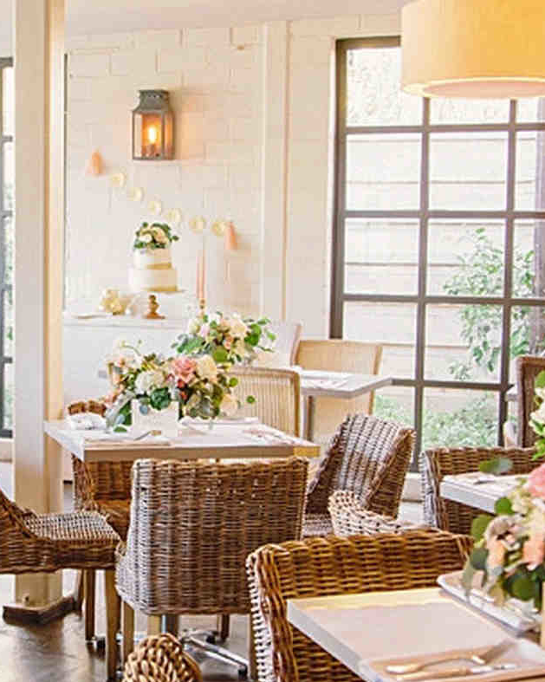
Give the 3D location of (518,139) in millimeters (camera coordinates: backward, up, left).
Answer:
(-7283, 1137, -1393)

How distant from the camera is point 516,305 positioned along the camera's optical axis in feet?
24.0

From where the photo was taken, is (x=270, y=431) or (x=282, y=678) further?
(x=270, y=431)

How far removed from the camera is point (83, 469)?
17.0ft

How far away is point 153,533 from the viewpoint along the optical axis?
3.81m

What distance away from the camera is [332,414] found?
7.10 metres

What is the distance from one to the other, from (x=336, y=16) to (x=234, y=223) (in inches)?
52.7

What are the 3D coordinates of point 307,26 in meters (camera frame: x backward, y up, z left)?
(-7.48, 1.81, -0.20)

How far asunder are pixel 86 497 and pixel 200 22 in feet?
11.5

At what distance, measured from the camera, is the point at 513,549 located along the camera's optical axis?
2072mm

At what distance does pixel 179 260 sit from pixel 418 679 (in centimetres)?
609

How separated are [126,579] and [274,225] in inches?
153

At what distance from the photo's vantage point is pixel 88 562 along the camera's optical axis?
4.36 m

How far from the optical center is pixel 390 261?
300 inches

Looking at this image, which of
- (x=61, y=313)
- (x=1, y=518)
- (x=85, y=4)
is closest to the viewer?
(x=1, y=518)

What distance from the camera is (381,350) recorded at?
23.0ft

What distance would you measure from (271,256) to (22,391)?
9.30 feet

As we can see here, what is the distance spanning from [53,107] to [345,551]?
2.77 meters

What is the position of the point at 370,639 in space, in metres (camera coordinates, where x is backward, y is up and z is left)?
(-2.17, -0.51, -0.17)

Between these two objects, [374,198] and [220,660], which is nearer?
[220,660]

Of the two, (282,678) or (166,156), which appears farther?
(166,156)

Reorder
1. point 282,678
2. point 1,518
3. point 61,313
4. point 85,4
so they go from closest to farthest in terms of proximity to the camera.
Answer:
point 282,678 → point 1,518 → point 61,313 → point 85,4

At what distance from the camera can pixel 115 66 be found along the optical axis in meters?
8.06
